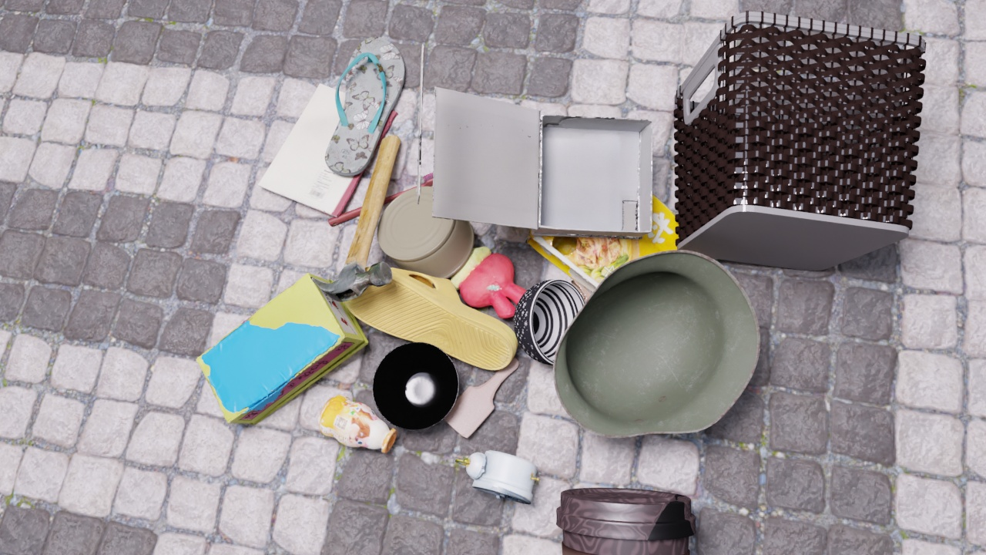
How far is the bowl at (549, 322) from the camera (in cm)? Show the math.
Edges: (568, 281), (529, 356)
True span across the view ≈ 12.0 cm
Span in pixels = √((568 - 529)² + (356 - 281)²) = 85 px
Focal length ≈ 710 px
Distance = focal length · true span / span in pixels = 710 · 12.0 / 85 = 100.2 cm
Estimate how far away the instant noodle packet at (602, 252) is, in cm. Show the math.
Edges: (544, 257), (674, 215)
True span across the view ≈ 20.2 cm
Span in pixels = √((674 - 544)² + (257 - 215)²) = 137 px
Distance = focal length · true span / span in pixels = 710 · 20.2 / 137 = 104.7 cm
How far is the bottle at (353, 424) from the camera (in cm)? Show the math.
Edges: (322, 409), (393, 445)
True span across the view ≈ 11.4 cm
Span in pixels = √((393 - 322)² + (445 - 409)²) = 80 px
Distance = focal length · true span / span in pixels = 710 · 11.4 / 80 = 101.2 cm
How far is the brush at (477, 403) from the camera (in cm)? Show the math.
Edges: (515, 358), (454, 430)
True span across the view ≈ 13.6 cm
Span in pixels = √((515 - 454)² + (430 - 358)²) = 94 px
Distance = focal length · true span / span in pixels = 710 · 13.6 / 94 = 102.7 cm
